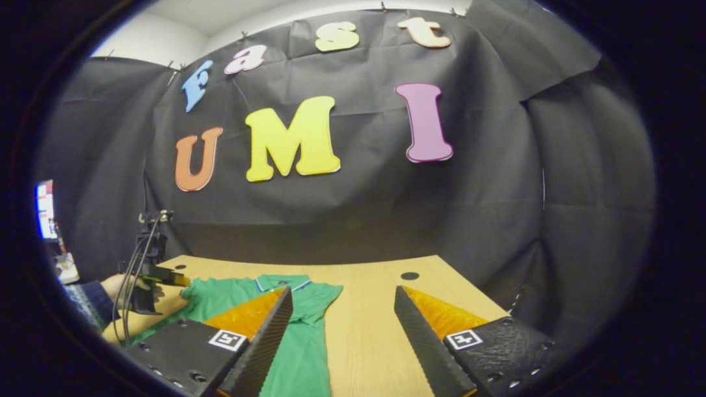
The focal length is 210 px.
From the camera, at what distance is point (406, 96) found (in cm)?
58.7

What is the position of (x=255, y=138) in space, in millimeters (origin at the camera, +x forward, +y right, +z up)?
(691, -365, 256)

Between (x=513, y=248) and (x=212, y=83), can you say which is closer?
(x=513, y=248)

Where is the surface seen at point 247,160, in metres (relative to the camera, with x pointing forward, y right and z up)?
(0.693, -0.394, 0.160)

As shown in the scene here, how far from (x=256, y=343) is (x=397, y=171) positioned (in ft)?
2.00

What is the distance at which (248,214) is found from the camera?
67.9 cm

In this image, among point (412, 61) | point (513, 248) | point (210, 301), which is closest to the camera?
point (210, 301)

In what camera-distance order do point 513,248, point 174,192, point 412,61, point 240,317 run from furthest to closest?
point 174,192
point 412,61
point 513,248
point 240,317

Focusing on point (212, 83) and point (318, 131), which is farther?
point (212, 83)

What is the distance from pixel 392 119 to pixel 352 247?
0.50m

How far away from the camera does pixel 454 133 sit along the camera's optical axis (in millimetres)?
587

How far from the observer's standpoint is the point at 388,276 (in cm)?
56.4

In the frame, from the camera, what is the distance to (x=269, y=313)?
0.319 ft

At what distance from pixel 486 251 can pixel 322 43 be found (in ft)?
3.87

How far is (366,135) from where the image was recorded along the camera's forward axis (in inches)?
24.98

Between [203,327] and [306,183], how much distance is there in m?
0.62

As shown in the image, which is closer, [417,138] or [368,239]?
[417,138]

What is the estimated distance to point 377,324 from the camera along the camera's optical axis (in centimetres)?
34.9

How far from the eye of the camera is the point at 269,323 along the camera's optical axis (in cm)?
8.7

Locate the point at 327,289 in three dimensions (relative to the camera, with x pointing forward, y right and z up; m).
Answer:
(0.499, -0.066, -0.274)

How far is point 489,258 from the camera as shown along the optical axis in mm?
577

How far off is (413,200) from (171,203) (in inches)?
41.13

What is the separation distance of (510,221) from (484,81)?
1.969 ft
